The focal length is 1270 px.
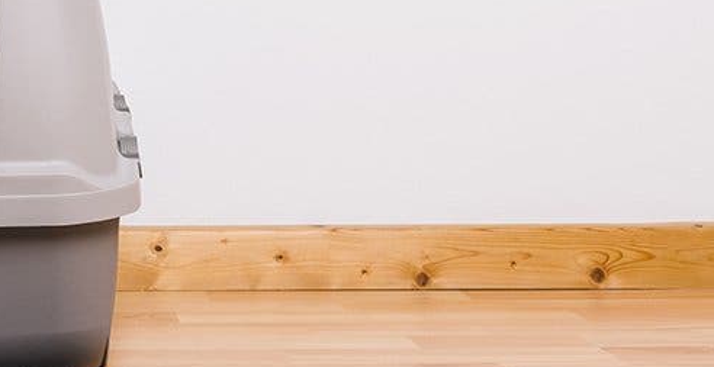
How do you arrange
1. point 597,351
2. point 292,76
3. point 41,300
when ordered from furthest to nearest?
point 292,76 → point 597,351 → point 41,300

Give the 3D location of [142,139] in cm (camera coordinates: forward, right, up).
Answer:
(192, -33, 7)

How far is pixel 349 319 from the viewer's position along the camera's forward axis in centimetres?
180

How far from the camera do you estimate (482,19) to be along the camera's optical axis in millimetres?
1997

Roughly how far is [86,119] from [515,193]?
87 cm

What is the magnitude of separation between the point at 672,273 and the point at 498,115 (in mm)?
374

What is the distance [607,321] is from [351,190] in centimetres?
42

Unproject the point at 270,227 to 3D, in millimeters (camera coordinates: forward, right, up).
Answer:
(1978, -134, -67)

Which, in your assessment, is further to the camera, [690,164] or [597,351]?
[690,164]

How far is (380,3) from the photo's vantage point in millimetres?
1968

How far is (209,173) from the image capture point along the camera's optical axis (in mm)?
1949

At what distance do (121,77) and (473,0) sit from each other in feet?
1.82

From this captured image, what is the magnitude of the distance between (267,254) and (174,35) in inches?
14.4

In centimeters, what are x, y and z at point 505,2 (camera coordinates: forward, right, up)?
(200, 23, 28)

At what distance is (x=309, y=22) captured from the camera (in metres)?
1.95

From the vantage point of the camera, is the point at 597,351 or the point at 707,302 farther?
the point at 707,302

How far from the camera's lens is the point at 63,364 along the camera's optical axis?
1409 mm

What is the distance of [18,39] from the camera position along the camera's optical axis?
1334mm

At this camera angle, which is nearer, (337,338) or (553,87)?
(337,338)

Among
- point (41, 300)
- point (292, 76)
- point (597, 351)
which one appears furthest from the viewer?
point (292, 76)

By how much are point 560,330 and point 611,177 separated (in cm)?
37

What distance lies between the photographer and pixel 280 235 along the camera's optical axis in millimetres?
1963

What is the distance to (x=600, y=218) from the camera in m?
2.07
